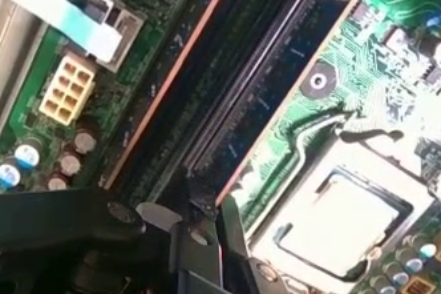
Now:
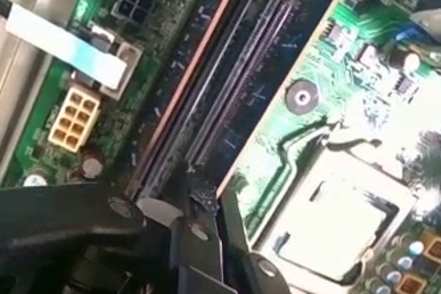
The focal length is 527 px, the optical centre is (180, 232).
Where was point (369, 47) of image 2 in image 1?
[398, 30]
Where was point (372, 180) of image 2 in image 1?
[387, 175]
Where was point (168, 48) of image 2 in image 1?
[173, 18]
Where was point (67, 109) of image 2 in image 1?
[60, 79]
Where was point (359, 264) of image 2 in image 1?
[364, 261]
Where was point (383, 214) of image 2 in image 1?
[395, 212]
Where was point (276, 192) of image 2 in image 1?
[282, 180]
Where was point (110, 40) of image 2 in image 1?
[109, 7]
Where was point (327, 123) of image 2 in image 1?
[343, 110]
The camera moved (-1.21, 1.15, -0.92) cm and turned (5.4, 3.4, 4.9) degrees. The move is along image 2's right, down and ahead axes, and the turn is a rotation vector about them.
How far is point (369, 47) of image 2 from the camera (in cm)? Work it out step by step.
Match in image 1: (398, 30)
Lens distortion: small
Without the rotation = (398, 30) rotated by (-5.4, -3.4, -4.9) degrees = (341, 73)
Parallax in x = 341 - 369 = -28 px
Pixels from centre = 341 - 180 = 161 px
Depth = (focal length * move right - pixels from centre * move ahead) / parallax = (527 * (-1.21) - 161 * (-0.92)) / (-28) = (-637.67 - (-148.12)) / (-28) = -489.55 / (-28) = 17.5 cm
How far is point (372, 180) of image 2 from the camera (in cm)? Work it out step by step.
Match in image 1: (387, 175)
Lens distortion: small
Without the rotation = (387, 175) rotated by (-5.4, -3.4, -4.9) degrees = (347, 210)
Parallax in y = 210 - 180 = 30 px
Pixels from centre = 210 - 232 = -22 px
Depth = (focal length * move down - pixels from centre * move ahead) / parallax = (527 * 1.15 - (-22) * (-0.92)) / 30 = (606.05 - 20.24) / 30 = 585.81 / 30 = 19.5 cm
